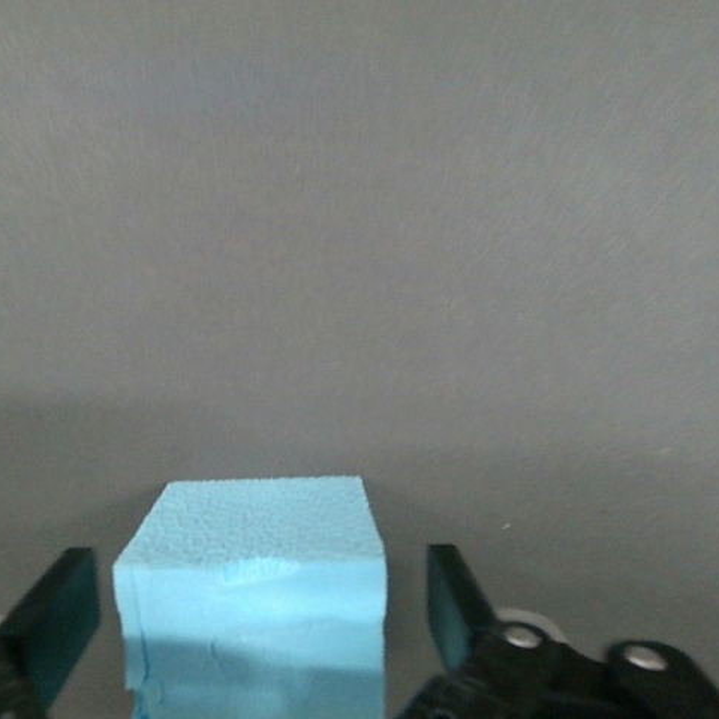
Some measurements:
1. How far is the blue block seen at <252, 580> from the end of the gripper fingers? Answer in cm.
It's 4.7 cm.
